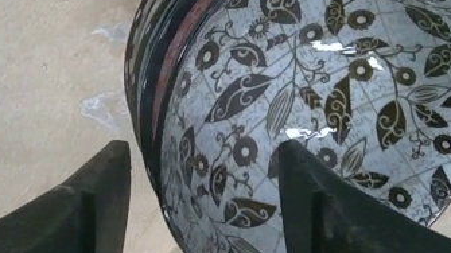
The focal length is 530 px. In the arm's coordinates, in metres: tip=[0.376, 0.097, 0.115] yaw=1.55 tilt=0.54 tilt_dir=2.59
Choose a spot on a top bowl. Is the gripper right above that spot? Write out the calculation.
Top bowl: pixel (348, 54)
Where the gripper would land: (181, 111)
Offset right in the image ≈ 0.067 m
Offset up in the image ≈ 0.007 m
Image right, in the arm's axes = (cos(yaw), sin(yaw)) = (cos(1.55), sin(1.55)) = (0.021, 1.000)
Image up, in the arm's axes = (-sin(yaw), cos(yaw)) = (-1.000, 0.021)
Move = offset right × image right + offset up × image up = 0.067 × (0.021, 1.000) + 0.007 × (-1.000, 0.021) = (-0.006, 0.067) m
New position = tip + move = (0.376, 0.097) + (-0.006, 0.067) = (0.370, 0.164) m
Length of the move = √((-0.006)² + 0.067²) = 0.067 m
Lined up (within 0.02 m)? 0.067 ≥ 0.02, so no
